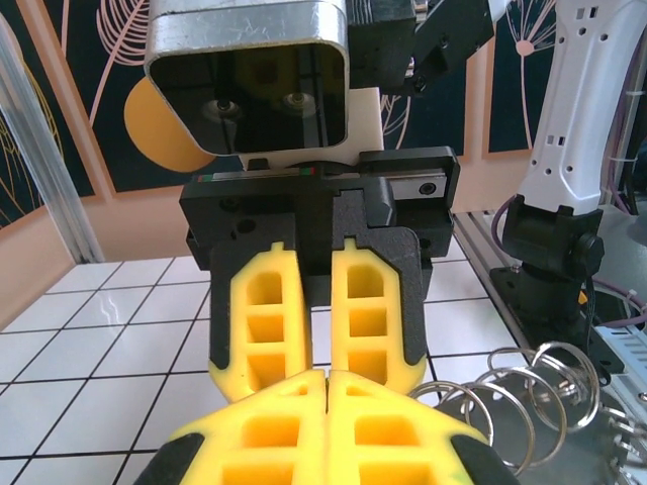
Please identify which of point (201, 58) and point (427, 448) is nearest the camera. point (427, 448)
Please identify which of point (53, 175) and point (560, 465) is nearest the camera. point (560, 465)
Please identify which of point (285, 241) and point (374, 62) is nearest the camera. point (374, 62)
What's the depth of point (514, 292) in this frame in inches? 20.1
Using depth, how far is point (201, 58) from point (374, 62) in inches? 1.6
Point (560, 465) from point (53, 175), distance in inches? 33.9
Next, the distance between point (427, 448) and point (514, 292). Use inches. 19.9
